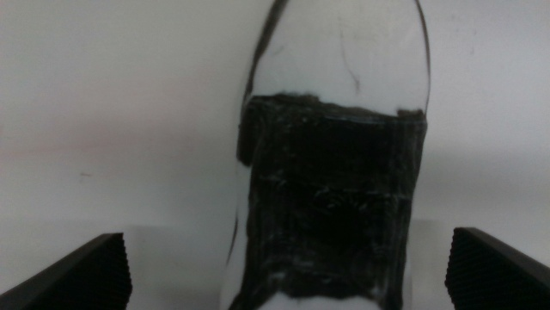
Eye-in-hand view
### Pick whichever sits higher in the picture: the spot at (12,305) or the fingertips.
In the picture, the fingertips appear higher than the spot at (12,305).

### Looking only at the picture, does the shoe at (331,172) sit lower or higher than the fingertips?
In the picture, the shoe at (331,172) appears higher than the fingertips.

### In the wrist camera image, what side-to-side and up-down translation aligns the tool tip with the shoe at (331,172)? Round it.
Move 1 cm right and 4 cm up to align with the shoe at (331,172).

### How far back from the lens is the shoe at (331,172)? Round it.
Close to 8 cm.

